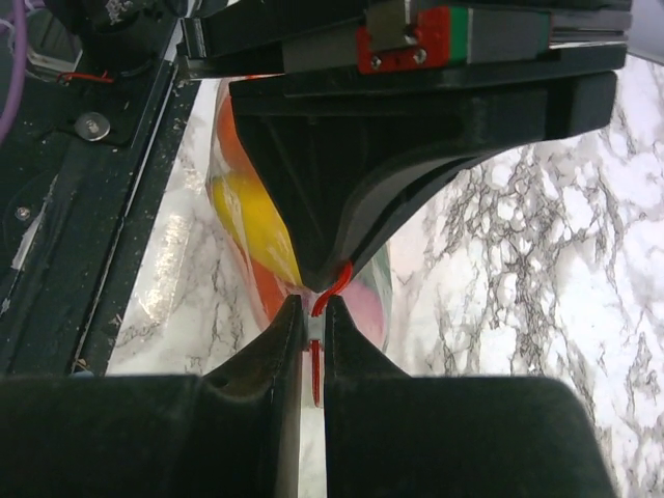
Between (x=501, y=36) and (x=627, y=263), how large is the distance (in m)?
0.525

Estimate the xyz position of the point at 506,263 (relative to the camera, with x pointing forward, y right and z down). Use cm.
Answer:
(44.5, 18.9, 1.3)

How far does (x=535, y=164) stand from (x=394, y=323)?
10.60 inches

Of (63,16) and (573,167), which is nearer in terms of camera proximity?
(63,16)

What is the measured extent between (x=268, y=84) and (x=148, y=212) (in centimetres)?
31.5

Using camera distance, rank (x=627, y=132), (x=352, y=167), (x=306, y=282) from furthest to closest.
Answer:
(x=627, y=132) → (x=306, y=282) → (x=352, y=167)

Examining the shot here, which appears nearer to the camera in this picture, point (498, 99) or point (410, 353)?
point (498, 99)

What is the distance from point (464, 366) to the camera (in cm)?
40.4

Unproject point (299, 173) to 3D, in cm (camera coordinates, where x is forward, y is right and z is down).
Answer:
(13.4, -1.2, -2.5)

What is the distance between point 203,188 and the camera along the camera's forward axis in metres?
0.400

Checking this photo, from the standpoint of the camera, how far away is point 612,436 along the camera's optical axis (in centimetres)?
41.6

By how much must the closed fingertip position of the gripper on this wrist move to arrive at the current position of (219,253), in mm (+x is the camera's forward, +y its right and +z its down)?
(237, -103, -17)

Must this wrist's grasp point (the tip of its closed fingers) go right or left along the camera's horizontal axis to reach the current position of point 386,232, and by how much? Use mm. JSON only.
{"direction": "right", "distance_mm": 24}

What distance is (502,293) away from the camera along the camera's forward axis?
0.435 meters

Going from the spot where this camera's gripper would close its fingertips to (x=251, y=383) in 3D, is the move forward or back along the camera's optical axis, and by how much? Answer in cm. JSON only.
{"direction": "back", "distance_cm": 7.6}

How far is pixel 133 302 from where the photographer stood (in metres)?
0.360

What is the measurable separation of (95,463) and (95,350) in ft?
1.234

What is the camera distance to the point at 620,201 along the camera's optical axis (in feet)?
1.644

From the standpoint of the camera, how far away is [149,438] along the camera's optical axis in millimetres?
31

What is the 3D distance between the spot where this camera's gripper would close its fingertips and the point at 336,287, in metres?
0.016

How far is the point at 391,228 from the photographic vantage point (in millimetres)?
141

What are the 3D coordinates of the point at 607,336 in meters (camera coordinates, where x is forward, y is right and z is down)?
(0.446, 0.302, 0.095)

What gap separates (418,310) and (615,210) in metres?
0.297

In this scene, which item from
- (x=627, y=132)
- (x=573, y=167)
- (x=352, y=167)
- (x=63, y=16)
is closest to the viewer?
(x=352, y=167)

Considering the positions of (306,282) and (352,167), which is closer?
(352,167)

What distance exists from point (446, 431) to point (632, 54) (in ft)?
2.461

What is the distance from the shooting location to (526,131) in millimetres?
75
